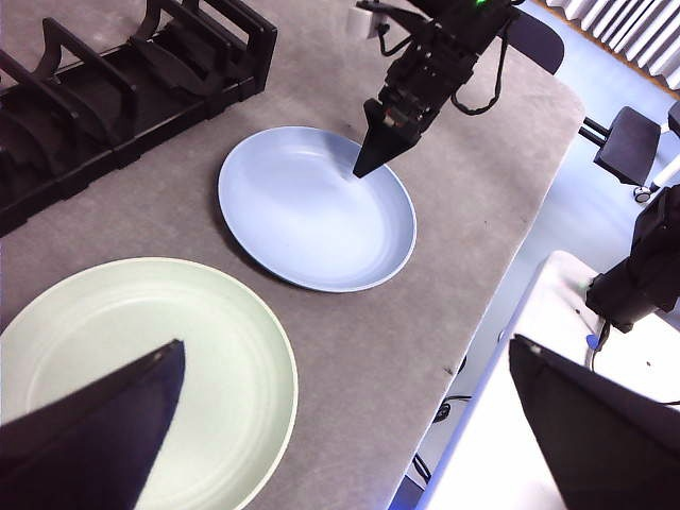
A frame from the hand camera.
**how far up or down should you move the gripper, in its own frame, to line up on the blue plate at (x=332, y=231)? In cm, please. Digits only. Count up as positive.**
-7.4

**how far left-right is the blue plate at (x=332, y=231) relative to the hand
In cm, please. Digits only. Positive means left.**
1.6

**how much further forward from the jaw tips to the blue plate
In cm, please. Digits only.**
34.7

